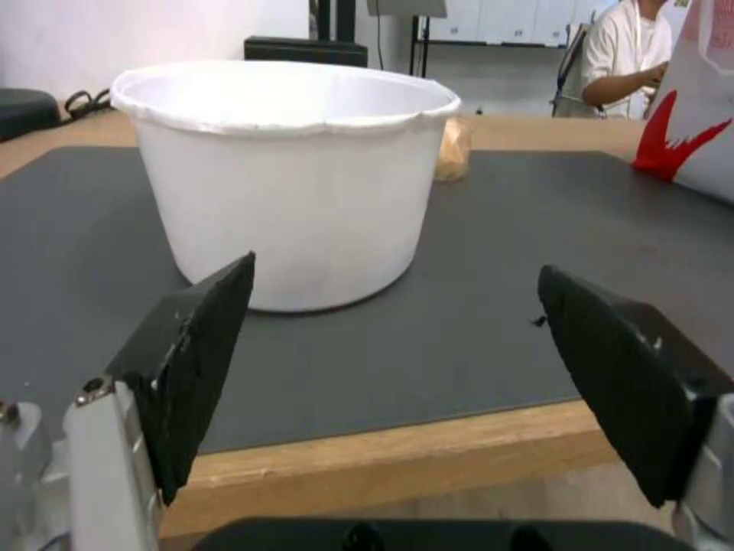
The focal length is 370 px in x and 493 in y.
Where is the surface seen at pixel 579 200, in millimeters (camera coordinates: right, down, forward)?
(245, -65, 423)

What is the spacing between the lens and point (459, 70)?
281.8 cm

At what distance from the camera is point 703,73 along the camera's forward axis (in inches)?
17.07

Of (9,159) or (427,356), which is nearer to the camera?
(427,356)

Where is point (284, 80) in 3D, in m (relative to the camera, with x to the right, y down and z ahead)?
(-0.080, -0.143, 0.362)

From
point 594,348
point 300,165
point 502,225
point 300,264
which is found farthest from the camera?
point 502,225

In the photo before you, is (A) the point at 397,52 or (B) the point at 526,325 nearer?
(B) the point at 526,325

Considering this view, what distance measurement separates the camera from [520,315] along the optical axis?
0.821 feet

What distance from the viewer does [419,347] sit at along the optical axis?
221 millimetres

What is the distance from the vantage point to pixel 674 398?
0.07 meters

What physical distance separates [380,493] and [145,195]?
1.053 ft

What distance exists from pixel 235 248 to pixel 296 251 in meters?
0.04

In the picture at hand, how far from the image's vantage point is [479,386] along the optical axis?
0.20 meters

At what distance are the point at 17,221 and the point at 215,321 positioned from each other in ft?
1.05

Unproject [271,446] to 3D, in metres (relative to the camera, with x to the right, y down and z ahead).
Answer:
(-0.043, 0.058, 0.166)

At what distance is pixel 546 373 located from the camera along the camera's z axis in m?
0.21

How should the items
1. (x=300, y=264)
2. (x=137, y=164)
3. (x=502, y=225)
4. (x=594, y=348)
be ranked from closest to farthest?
(x=594, y=348) → (x=300, y=264) → (x=502, y=225) → (x=137, y=164)

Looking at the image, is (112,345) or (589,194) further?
(589,194)

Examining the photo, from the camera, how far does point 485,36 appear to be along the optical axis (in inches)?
104.35

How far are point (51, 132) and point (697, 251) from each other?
77.4cm

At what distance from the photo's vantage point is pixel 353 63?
0.62 m

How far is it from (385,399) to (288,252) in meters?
0.08

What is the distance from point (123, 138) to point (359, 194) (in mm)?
448
